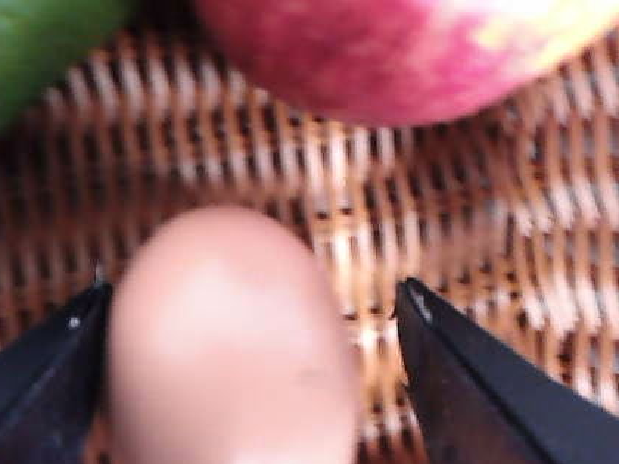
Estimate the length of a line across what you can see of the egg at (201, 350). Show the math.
True size ≈ 4.1 cm
Opposite edges: (108, 350), (354, 350)
Size in the image = 354 - 108 = 246 px
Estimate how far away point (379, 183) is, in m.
0.14
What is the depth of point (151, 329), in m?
0.10
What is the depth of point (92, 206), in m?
0.14
